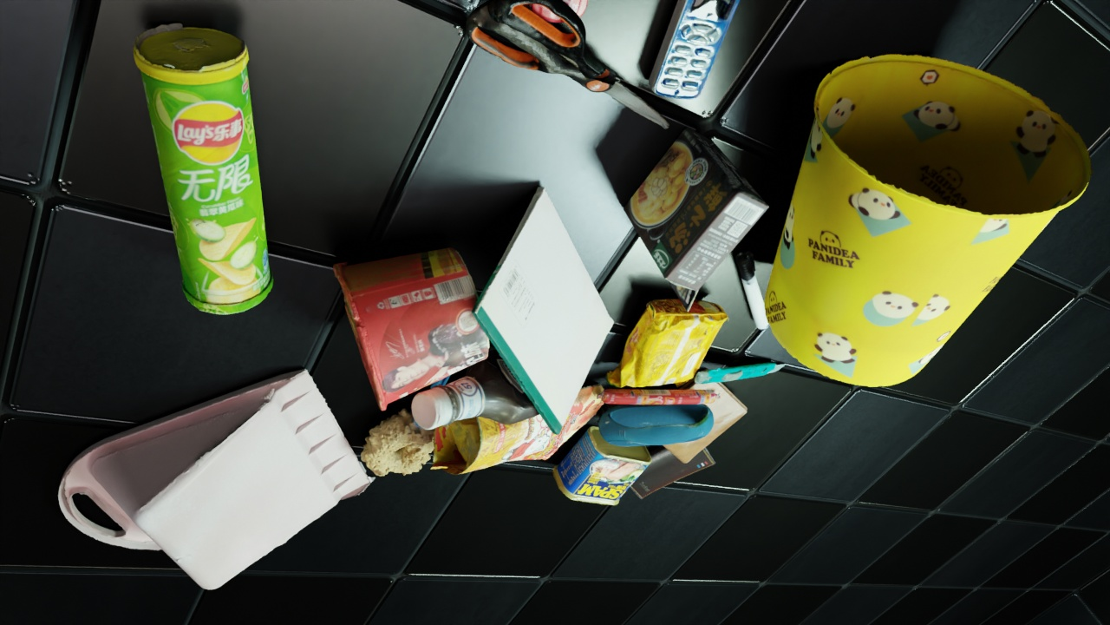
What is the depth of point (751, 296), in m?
0.908
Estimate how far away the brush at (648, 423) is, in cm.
96.9
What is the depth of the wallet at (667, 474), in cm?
111.4
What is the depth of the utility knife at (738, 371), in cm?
99.8
